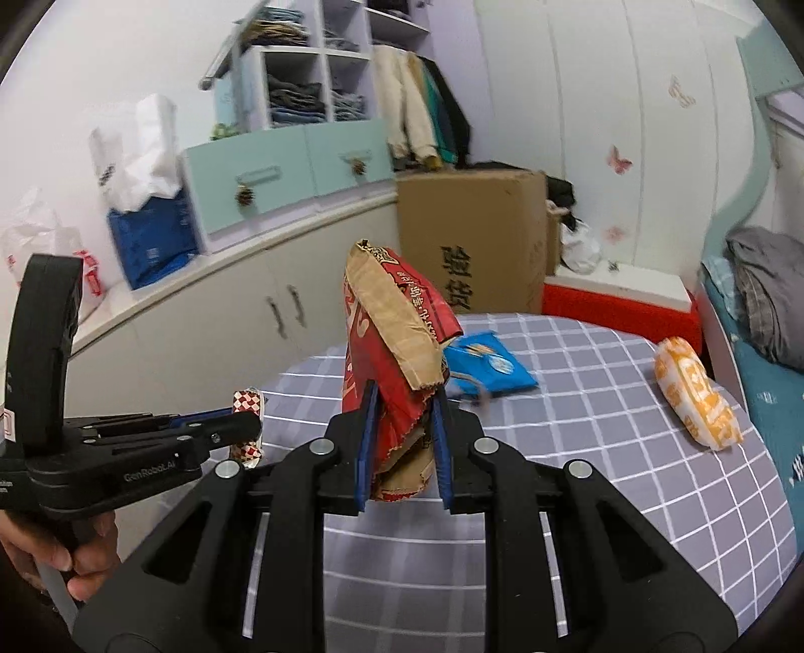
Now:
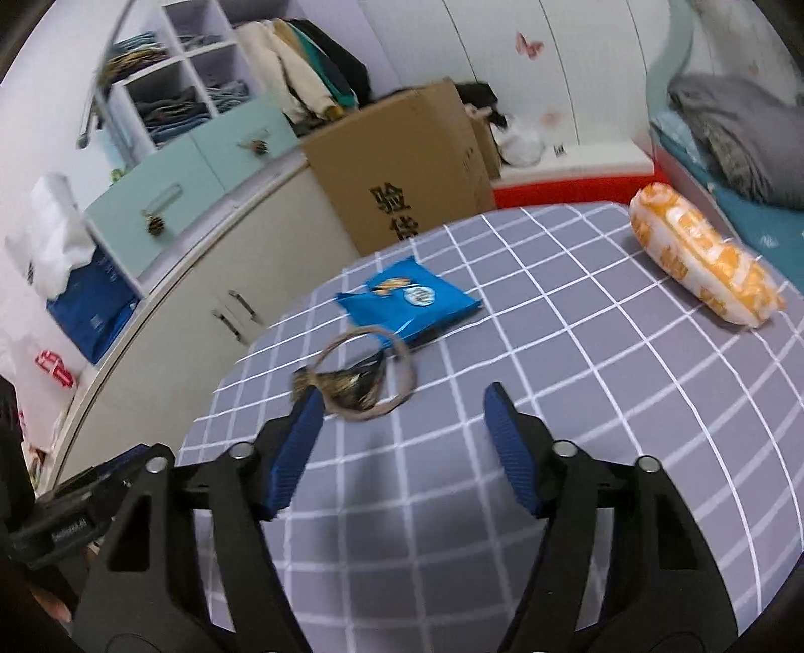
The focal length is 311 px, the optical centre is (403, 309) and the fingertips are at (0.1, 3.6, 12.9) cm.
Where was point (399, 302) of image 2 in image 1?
[486, 364]
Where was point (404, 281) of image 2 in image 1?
[490, 350]
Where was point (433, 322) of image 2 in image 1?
[508, 387]
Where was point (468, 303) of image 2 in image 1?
[530, 381]
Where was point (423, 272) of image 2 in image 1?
[502, 347]
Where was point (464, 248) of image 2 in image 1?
[530, 338]
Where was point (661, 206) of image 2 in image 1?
[678, 354]
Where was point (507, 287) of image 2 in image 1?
[558, 378]
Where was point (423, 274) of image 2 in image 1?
[502, 349]
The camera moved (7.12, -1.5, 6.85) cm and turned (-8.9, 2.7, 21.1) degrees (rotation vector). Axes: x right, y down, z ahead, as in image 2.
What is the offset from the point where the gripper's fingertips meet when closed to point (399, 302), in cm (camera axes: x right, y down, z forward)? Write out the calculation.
In image 1: (486, 364)
Lens distortion: small
Without the rotation = (486, 364) rotated by (8.9, -2.7, -21.1) degrees = (475, 286)
Parallax in x = 475 - 399 = 76 px
Pixels from centre = 475 - 403 = 72 px
Depth = (focal length * move right - pixels from centre * move ahead) / parallax = (311 * 7.12 - 72 * 6.85) / 76 = (2214.32 - 493.2) / 76 = 1721.12 / 76 = 22.6 cm
Right of the camera = (x - centre x) * depth / focal length = (399 - 403) * 22.6 / 311 = -0.3 cm
Down from the camera = (y - centre y) * depth / focal length = (302 - 309) * 22.6 / 311 = -0.5 cm
Offset = (right, down, depth) - fingertips = (-0.3, -0.5, 22.6) - (0.1, 3.6, 12.9) = (-0.4, -4.1, 9.7) cm
Between the fingers? no
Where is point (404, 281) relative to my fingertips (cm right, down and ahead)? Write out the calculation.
In image 1: (490, 350)
Lens distortion: small
Without the rotation = (490, 350) rotated by (8.9, -2.7, -21.1) degrees = (475, 271)
Parallax in x = 475 - 404 = 71 px
Pixels from centre = 475 - 403 = 72 px
Depth = (focal length * move right - pixels from centre * move ahead) / parallax = (311 * 7.12 - 72 * 6.85) / 71 = (2214.32 - 493.2) / 71 = 1721.12 / 71 = 24.2 cm
Right of the camera = (x - centre x) * depth / focal length = (404 - 403) * 24.2 / 311 = 0.1 cm
Down from the camera = (y - centre y) * depth / focal length = (281 - 309) * 24.2 / 311 = -2.2 cm
Offset = (right, down, depth) - fingertips = (0.1, -2.2, 24.2) - (0.1, 3.6, 12.9) = (0.0, -5.8, 11.3) cm
Between the fingers? no
